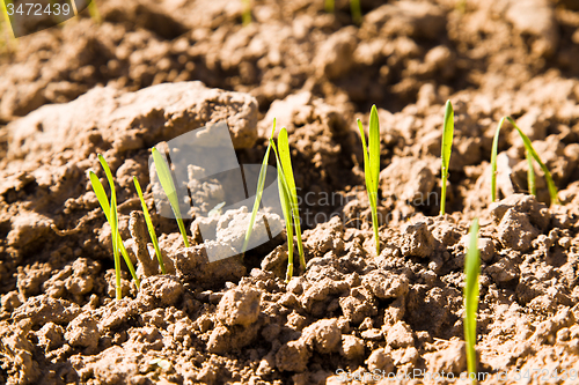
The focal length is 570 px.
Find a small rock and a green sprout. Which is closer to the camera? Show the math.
Small rock: pixel (240, 306), depth ≈ 28.2 cm
Green sprout: pixel (471, 296), depth ≈ 24.3 cm
Comparison: 24.3 < 28.2
Closer: green sprout
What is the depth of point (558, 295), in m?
0.298
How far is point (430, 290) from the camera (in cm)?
31.0
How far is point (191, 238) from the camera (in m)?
0.346
